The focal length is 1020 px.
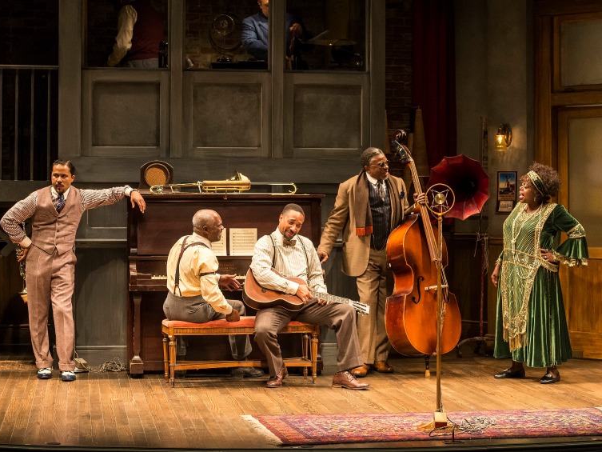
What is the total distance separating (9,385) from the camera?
710 cm

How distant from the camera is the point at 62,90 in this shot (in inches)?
306

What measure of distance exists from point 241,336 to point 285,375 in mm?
673

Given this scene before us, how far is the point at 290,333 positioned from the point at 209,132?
173 centimetres

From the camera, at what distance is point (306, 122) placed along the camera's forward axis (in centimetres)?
811

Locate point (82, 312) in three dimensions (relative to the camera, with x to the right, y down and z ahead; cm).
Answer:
(-167, 66, 778)

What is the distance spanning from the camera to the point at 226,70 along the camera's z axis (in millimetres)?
7974

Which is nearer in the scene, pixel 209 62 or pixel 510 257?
pixel 510 257

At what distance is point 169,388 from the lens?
22.9 ft

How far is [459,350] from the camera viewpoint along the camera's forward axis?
8.62 metres

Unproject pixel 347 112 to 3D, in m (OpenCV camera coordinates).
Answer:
(0.37, -0.91, 8.15)

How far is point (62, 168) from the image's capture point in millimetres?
7374

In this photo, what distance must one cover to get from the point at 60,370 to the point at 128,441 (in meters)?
2.41

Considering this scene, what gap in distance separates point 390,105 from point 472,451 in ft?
22.0

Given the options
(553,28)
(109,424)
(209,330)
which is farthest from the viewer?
(553,28)

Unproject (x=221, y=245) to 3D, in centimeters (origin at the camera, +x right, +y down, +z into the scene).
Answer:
(-59, 14, 756)

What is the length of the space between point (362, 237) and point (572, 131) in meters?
2.37

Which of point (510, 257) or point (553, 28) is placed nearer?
point (510, 257)

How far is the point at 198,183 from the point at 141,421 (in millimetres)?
2338

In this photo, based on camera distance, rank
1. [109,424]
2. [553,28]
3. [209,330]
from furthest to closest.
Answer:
1. [553,28]
2. [209,330]
3. [109,424]

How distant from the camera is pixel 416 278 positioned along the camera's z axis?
7145 mm

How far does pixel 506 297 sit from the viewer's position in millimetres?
7445
